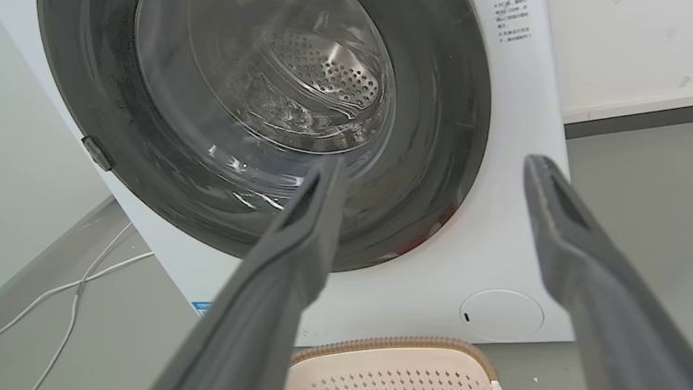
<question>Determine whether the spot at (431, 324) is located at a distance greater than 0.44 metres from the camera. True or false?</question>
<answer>true</answer>
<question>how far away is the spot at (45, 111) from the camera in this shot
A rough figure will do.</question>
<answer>1.37 metres</answer>
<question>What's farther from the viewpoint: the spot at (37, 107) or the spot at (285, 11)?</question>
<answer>the spot at (37, 107)</answer>
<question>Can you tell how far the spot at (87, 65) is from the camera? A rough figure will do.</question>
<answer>0.55 metres</answer>
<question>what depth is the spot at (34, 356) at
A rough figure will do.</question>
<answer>1.14 metres</answer>
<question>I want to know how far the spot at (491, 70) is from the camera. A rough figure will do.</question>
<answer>0.42 metres</answer>
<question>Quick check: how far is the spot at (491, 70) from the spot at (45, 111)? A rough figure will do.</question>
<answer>1.35 metres</answer>
